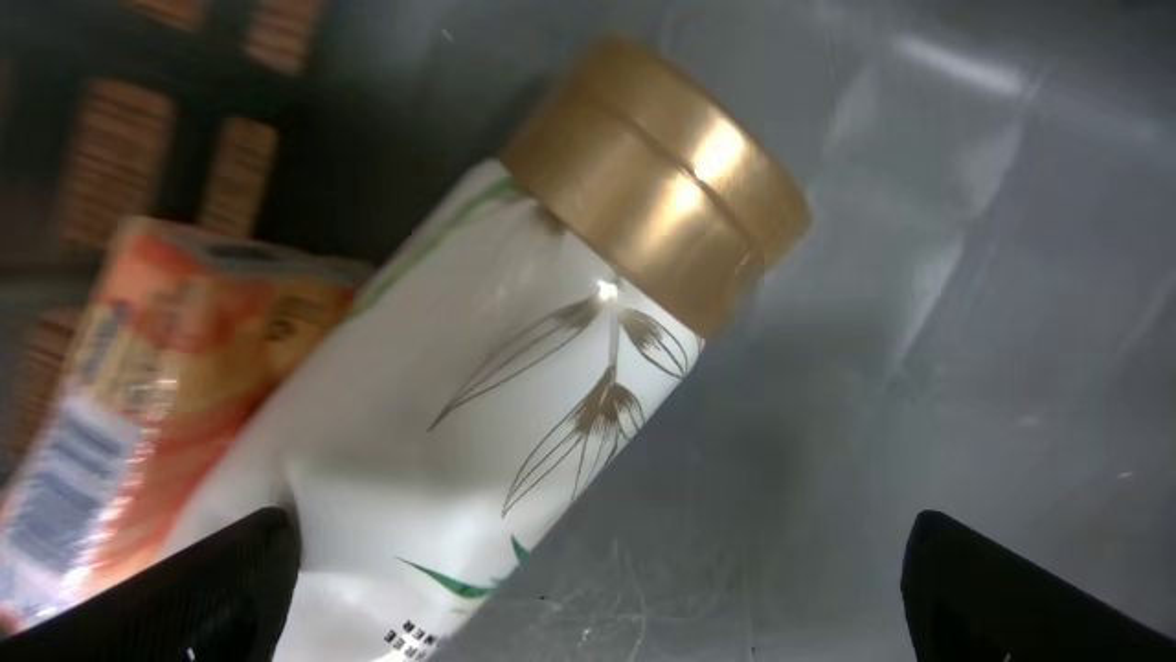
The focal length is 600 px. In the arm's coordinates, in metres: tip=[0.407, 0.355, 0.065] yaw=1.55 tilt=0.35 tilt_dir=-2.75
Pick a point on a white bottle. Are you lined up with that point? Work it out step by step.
White bottle: pixel (497, 405)
Spot straight below the gripper: (614, 452)
Error right in the picture ≈ -0.011 m
Error up in the picture ≈ 0.024 m
Picture right, in the arm's axes = (cos(yaw), sin(yaw)) = (cos(1.55), sin(1.55)) = (0.021, 1.000)
Picture up, in the arm's axes = (-sin(yaw), cos(yaw)) = (-1.000, 0.021)
Move = error right × picture right + error up × picture up = -0.011 × (0.021, 1.000) + 0.024 × (-1.000, 0.021) = (-0.024, -0.010) m
Target = tip + move = (0.407, 0.355) + (-0.024, -0.010) = (0.383, 0.345) m
Distance to move = √((-0.024)² + (-0.010)²) = 0.026 m
Lined up (within 0.02 m)? 0.026 ≥ 0.02, so no
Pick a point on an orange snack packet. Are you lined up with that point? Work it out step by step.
Orange snack packet: pixel (138, 405)
Spot straight below the gripper: (614, 452)
Error right in the picture ≈ -0.065 m
Error up in the picture ≈ 0.023 m
Picture right, in the arm's axes = (cos(yaw), sin(yaw)) = (cos(1.55), sin(1.55)) = (0.021, 1.000)
Picture up, in the arm's axes = (-sin(yaw), cos(yaw)) = (-1.000, 0.021)
Move = error right × picture right + error up × picture up = -0.065 × (0.021, 1.000) + 0.023 × (-1.000, 0.021) = (-0.024, -0.065) m
Target = tip + move = (0.407, 0.355) + (-0.024, -0.065) = (0.383, 0.290) m
Distance to move = √((-0.024)² + (-0.065)²) = 0.069 m
Lined up (within 0.02 m)? 0.069 ≥ 0.02, so no
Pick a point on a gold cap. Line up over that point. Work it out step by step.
Gold cap: pixel (662, 168)
Spot straight below the gripper: (614, 452)
Error right in the picture ≈ 0.012 m
Error up in the picture ≈ 0.057 m
Picture right, in the arm's axes = (cos(yaw), sin(yaw)) = (cos(1.55), sin(1.55)) = (0.021, 1.000)
Picture up, in the arm's axes = (-sin(yaw), cos(yaw)) = (-1.000, 0.021)
Move = error right × picture right + error up × picture up = 0.012 × (0.021, 1.000) + 0.057 × (-1.000, 0.021) = (-0.057, 0.013) m
Target = tip + move = (0.407, 0.355) + (-0.057, 0.013) = (0.350, 0.368) m
Distance to move = √((-0.057)² + 0.013²) = 0.058 m
Lined up before the move (within 0.02 m)? 0.058 ≥ 0.02, so no
